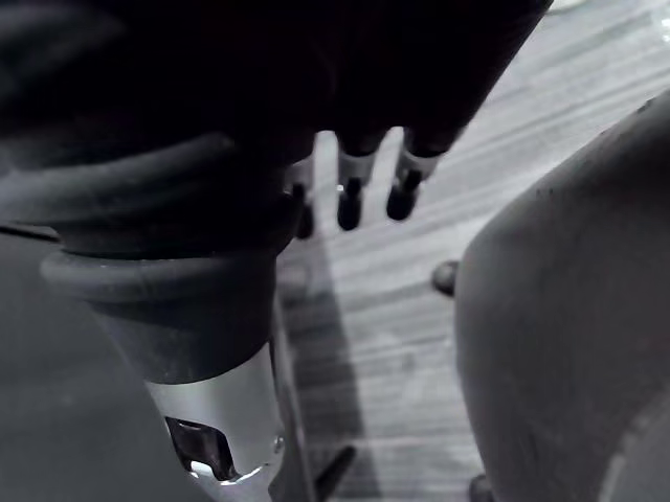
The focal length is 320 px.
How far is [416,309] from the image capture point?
586 mm

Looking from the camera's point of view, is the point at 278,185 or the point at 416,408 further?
the point at 416,408

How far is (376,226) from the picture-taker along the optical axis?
2.045 feet

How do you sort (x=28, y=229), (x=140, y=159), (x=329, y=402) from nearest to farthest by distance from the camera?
(x=140, y=159), (x=28, y=229), (x=329, y=402)

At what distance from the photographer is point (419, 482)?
0.572m

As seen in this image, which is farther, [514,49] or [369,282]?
[369,282]

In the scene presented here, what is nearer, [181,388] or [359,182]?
[181,388]

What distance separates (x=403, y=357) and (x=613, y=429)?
474 mm

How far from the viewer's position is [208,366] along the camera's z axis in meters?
0.065

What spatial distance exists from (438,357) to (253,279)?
1.877ft

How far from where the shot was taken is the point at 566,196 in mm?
167

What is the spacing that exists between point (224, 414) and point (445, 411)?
23.05 inches

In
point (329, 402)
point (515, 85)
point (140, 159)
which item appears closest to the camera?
point (140, 159)

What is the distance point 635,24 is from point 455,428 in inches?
28.12

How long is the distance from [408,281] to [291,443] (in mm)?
335

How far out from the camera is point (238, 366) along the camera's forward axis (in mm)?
68

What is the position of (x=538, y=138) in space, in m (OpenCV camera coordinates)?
(0.348, -0.208, 0.519)

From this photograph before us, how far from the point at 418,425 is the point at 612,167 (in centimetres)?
55.0

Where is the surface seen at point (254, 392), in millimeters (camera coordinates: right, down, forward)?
(-17, 31, 75)

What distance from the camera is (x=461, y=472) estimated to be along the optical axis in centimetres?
54.4

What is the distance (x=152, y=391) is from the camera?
6.9 cm

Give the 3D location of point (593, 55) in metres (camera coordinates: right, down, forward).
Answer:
(0.423, -0.333, 0.493)

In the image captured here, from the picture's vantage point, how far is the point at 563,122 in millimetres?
506
